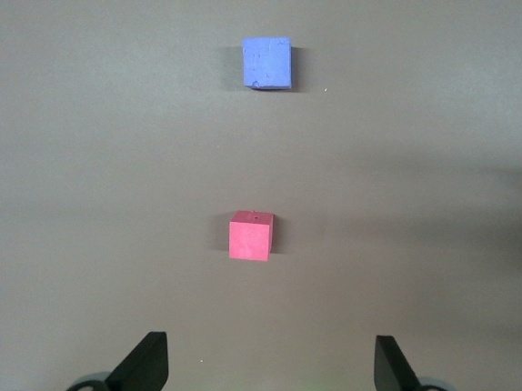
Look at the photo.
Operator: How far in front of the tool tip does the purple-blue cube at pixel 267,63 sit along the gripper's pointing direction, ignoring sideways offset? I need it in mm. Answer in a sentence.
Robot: Moving straight along its axis, the tool tip reaches the level of the purple-blue cube at pixel 267,63 after 316 millimetres.
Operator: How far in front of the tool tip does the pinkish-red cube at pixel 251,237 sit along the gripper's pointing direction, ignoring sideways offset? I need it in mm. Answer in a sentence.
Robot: Moving straight along its axis, the tool tip reaches the level of the pinkish-red cube at pixel 251,237 after 367 millimetres.
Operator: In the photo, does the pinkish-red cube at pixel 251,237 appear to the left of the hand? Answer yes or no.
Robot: Yes.
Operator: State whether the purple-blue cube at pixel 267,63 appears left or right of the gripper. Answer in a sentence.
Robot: Aligning the TCP with the purple-blue cube at pixel 267,63 requires a shift to the left.
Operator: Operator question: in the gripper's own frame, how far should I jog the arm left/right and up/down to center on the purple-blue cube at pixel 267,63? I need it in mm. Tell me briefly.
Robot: Go 24 millimetres to the left and 243 millimetres up.
